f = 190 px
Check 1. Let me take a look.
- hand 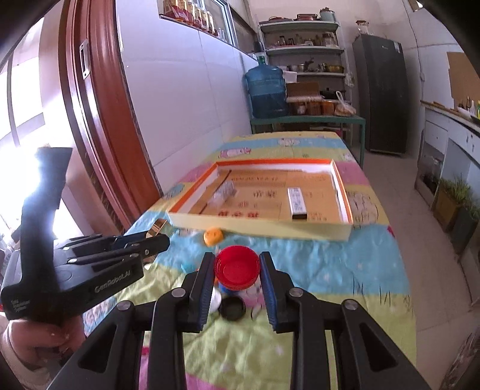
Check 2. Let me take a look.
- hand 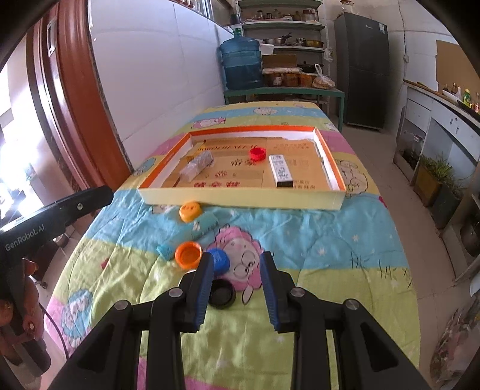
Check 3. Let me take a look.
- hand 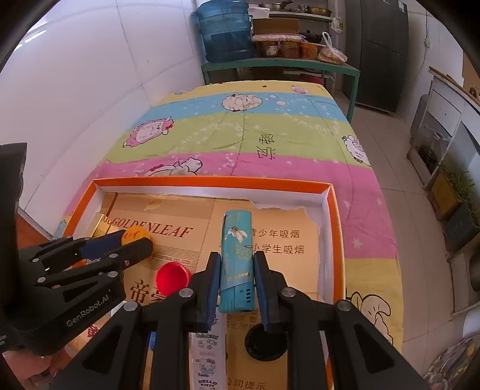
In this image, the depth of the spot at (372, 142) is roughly 103.4 centimetres.
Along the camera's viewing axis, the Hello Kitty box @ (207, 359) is 9.6 centimetres out.
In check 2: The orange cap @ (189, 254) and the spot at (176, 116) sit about 54.9 centimetres from each other.
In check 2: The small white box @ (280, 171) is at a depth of 27.2 centimetres.
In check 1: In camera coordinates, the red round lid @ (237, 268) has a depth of 12.0 centimetres.
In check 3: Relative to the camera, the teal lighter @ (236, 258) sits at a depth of 11.6 centimetres.
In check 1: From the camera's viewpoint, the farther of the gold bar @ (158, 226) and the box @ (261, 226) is the box.
